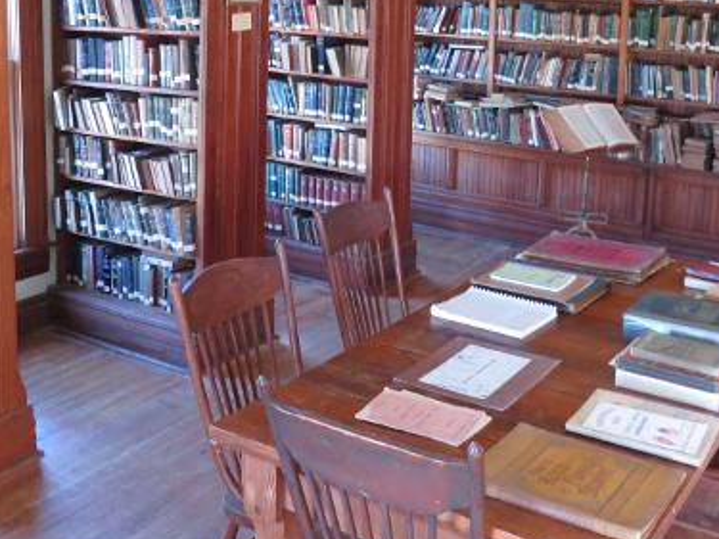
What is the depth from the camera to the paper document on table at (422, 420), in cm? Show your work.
Edges: (368, 401), (480, 432)
Physical size parallel to the image plane ≈ 24.9 cm
Size in the image = sqrt((480 - 368)^2 + (432 - 401)^2) = 116 px
Focal length ≈ 1000 px
Distance = focal length * physical size / size in the image = 1000 * 24.9 / 116 = 214.7 cm
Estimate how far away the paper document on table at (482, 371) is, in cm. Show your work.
Edges: (419, 381), (531, 359)
Physical size parallel to the image plane ≈ 27.5 cm
Size in the image = sqrt((531 - 419)^2 + (381 - 359)^2) = 114 px
Distance = focal length * physical size / size in the image = 1000 * 27.5 / 114 = 241.2 cm
